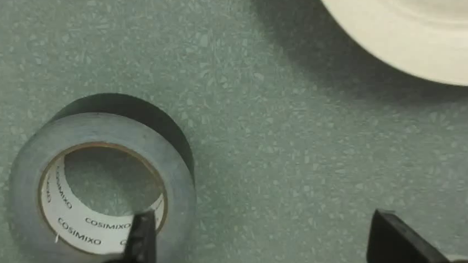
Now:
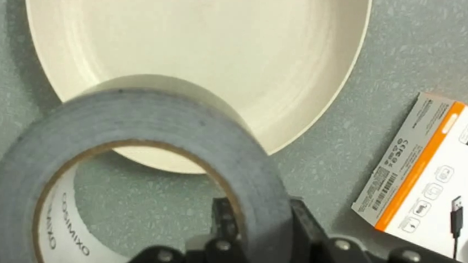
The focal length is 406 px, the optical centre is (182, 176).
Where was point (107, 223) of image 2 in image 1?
[376, 179]
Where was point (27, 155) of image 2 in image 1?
moved
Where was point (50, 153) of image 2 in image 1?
moved
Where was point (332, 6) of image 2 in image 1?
out of view
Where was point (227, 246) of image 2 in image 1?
on the gripper
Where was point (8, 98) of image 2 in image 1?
[247, 47]
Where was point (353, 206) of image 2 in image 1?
out of view
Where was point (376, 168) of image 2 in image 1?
out of view
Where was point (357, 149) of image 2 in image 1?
out of view
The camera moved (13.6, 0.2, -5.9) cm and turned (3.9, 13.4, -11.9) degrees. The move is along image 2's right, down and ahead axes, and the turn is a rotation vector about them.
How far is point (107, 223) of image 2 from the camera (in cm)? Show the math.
Same point in image 1: (376, 179)
Lens distortion: small
Without the rotation = (376, 179) rotated by (-3.9, -13.4, 11.9) degrees = (264, 233)
Parallax in x = 264 - 107 = 157 px
Pixels from centre = 264 - 182 = 82 px
Depth = (focal length * move right - pixels from centre * move ahead) / parallax = (406 * 13.6 - 82 * (-5.9)) / 157 = (5521.6 - (-483.8)) / 157 = 6005.4 / 157 = 38.3 cm
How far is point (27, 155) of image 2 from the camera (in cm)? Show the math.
Same point in image 1: it moved, so can't triangulate
Depth ≈ 13.8 cm
